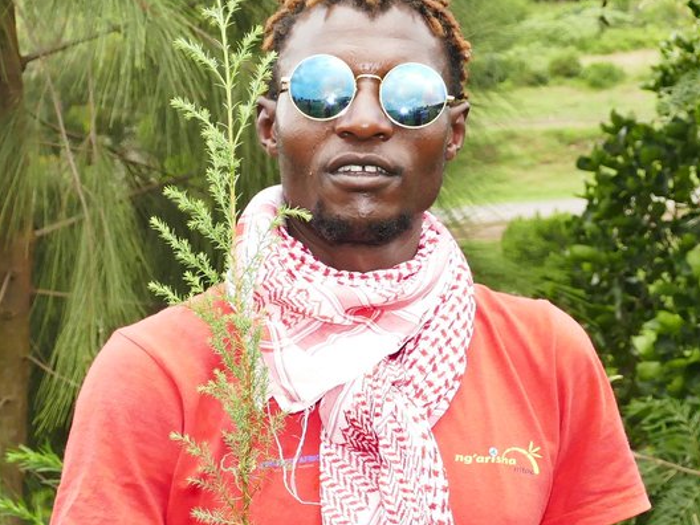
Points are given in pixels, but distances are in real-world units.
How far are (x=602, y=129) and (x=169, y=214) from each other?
1268 millimetres

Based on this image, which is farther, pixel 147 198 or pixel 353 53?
pixel 147 198

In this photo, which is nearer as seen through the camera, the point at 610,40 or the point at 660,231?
the point at 660,231

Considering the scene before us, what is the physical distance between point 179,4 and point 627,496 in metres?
1.90

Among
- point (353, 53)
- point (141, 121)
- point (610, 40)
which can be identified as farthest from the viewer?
point (610, 40)

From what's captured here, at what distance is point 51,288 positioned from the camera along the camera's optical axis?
3.69 metres

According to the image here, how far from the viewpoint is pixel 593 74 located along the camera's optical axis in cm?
1688

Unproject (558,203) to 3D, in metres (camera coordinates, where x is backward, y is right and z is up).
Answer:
(-12.74, 1.66, 0.47)

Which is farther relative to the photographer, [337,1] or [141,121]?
[141,121]

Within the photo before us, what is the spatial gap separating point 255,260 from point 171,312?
210 millimetres

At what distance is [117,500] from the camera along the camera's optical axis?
1.49 metres

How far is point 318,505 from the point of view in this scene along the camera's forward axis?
1572 millimetres

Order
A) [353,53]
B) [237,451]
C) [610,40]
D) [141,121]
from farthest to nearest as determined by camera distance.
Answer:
[610,40]
[141,121]
[353,53]
[237,451]

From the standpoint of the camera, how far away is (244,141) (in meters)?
3.56

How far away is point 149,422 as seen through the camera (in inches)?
60.3

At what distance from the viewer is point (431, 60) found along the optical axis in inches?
69.3

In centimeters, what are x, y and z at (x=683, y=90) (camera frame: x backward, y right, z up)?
(-338, 70, 36)

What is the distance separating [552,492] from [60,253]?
197cm

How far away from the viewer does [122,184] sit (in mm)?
3676

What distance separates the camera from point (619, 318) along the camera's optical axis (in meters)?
4.24

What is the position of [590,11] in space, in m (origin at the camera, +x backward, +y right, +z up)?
(-17.29, 2.60, 2.71)

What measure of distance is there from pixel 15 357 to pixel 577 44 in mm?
14881

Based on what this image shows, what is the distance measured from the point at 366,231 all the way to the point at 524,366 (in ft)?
0.76
